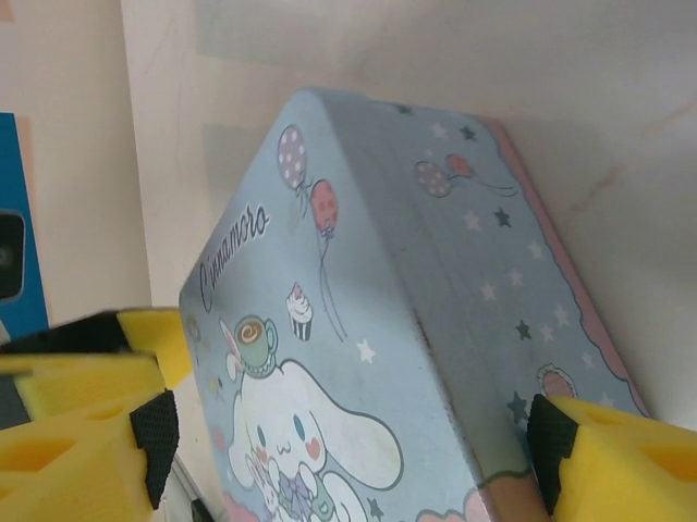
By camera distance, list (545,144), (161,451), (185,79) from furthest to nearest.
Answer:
(185,79) > (545,144) > (161,451)

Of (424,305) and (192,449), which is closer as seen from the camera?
(424,305)

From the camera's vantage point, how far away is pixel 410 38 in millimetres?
175

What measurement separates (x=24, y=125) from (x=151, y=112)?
0.214 meters

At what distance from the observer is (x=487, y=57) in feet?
0.489

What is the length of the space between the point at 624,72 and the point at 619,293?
0.062 metres

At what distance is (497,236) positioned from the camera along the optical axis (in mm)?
116

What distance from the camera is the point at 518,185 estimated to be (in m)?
0.136

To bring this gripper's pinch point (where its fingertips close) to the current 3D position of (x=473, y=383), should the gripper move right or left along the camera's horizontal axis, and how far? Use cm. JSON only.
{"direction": "right", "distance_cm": 2.5}

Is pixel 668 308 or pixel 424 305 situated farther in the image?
pixel 668 308

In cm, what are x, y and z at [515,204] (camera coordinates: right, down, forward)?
(5.1, -1.7, 13.0)

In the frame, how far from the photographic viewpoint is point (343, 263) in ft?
0.334

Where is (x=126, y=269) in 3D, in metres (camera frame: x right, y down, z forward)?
(-0.342, 0.013, 0.664)

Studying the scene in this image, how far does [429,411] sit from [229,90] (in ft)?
0.990

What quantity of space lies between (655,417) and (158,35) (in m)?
0.510

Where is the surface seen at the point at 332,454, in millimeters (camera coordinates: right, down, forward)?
(-4, 54, 119)

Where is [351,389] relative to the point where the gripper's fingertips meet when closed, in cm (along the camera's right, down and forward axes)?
(0.0, -0.2, 1.2)

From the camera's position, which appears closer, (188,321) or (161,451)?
(161,451)

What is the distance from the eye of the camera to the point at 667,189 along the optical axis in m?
0.113

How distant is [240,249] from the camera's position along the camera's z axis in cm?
15.0

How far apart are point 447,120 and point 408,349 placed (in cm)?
7.6

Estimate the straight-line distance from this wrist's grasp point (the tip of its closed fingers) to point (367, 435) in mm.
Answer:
14

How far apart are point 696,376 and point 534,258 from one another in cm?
5.1

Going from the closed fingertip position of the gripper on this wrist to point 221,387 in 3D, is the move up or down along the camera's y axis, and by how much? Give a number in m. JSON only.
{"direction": "down", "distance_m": 0.023}

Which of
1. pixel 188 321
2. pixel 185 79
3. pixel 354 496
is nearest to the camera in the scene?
pixel 354 496

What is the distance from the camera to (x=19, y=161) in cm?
56.8

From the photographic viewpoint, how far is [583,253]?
13.2 centimetres
